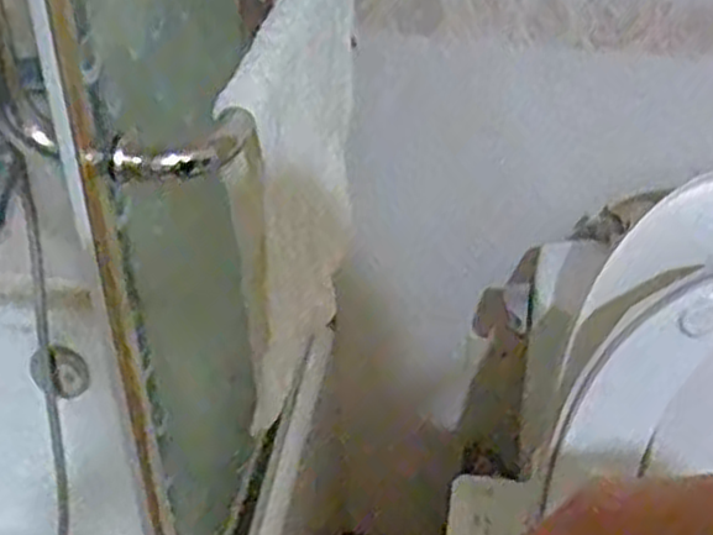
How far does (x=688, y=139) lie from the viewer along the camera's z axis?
1137mm

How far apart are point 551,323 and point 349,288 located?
397mm

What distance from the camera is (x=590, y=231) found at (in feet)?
3.87

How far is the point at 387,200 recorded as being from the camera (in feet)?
4.41

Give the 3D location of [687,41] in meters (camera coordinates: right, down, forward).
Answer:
(0.366, -0.250, 1.020)

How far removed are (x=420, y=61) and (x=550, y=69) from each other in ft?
0.51

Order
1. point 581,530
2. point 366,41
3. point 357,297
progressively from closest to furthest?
point 581,530, point 366,41, point 357,297

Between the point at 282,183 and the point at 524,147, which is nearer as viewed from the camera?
the point at 282,183

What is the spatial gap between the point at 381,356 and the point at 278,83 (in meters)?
0.87

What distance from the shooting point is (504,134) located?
1162 millimetres

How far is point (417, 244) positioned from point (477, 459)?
37.0 cm

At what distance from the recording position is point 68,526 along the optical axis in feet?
4.75

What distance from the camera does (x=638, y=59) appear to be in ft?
3.50

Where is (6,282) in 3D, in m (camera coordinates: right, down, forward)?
(-0.521, 0.022, 1.438)

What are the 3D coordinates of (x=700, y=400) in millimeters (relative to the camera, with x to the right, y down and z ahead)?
(356, 139, 964)

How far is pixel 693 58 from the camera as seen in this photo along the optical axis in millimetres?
1044

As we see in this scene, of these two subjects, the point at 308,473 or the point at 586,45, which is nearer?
the point at 586,45

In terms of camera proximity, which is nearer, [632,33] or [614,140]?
[632,33]

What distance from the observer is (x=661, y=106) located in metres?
1.12

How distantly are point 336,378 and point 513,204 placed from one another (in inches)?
18.97

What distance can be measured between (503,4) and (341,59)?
0.910 feet

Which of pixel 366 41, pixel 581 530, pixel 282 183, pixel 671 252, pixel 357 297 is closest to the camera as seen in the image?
pixel 581 530

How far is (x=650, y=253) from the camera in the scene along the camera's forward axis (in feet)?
3.41
